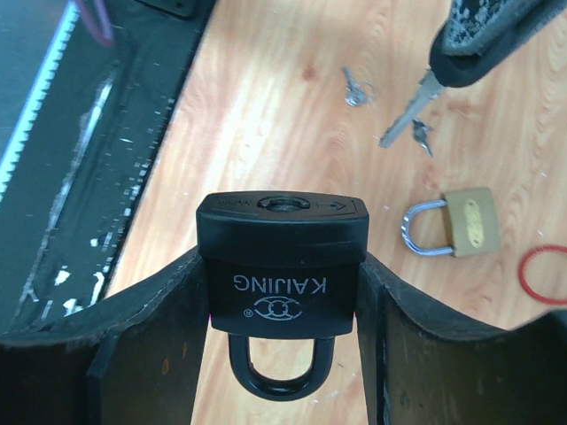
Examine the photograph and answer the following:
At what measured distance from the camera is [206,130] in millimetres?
391

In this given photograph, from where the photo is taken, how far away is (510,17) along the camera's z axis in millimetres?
110

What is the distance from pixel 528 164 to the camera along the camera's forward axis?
406 millimetres

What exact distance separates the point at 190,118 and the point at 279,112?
91mm

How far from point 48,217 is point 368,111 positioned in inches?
13.35

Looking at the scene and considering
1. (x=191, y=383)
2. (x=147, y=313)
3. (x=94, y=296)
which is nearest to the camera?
(x=147, y=313)

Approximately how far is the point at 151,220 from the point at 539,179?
416mm

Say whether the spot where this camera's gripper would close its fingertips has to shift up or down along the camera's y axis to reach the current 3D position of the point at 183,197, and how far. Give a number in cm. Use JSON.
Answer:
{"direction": "up", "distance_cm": 3.2}

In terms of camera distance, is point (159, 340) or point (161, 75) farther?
point (161, 75)

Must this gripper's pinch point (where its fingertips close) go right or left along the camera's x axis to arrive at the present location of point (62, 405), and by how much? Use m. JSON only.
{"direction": "left", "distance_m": 0.034}

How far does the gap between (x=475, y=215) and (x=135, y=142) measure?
35.3 cm

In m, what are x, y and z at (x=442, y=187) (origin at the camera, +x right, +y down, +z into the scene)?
(0.170, -0.027, 0.400)

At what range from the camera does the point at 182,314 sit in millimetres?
107

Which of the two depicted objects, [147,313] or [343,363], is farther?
[343,363]

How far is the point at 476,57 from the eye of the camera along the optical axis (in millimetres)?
122

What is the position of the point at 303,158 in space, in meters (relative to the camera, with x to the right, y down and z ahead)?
(0.021, -0.056, 0.394)

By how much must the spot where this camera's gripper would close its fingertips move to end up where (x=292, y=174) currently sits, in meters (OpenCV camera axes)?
(0.010, -0.056, 0.243)

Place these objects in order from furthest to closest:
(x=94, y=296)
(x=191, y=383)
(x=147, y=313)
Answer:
1. (x=94, y=296)
2. (x=191, y=383)
3. (x=147, y=313)

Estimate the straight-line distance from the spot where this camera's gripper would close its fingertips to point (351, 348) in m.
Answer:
0.273

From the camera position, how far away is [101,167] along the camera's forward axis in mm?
382

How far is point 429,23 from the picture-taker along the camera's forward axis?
0.412m

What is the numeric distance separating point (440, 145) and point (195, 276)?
35.7cm

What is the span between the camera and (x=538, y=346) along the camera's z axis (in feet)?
0.119

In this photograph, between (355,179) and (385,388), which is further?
(355,179)

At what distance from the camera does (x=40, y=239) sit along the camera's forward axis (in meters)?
0.373

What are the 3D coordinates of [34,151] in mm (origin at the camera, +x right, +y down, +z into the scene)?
(-242, -59, 377)

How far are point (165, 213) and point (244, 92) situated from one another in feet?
0.485
